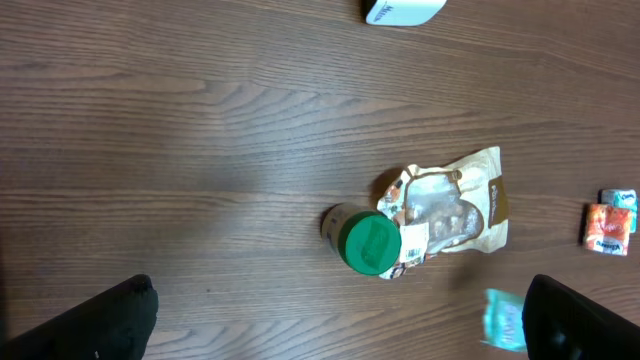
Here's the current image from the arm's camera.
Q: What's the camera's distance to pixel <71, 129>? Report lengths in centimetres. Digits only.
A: 32.3
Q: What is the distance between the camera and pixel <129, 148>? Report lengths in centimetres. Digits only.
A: 33.9
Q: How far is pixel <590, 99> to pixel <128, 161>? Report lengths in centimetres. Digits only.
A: 68.7
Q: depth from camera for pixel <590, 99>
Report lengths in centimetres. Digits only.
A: 53.3
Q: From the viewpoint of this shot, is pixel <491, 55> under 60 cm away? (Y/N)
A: Y
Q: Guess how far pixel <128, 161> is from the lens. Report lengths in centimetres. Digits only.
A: 34.0
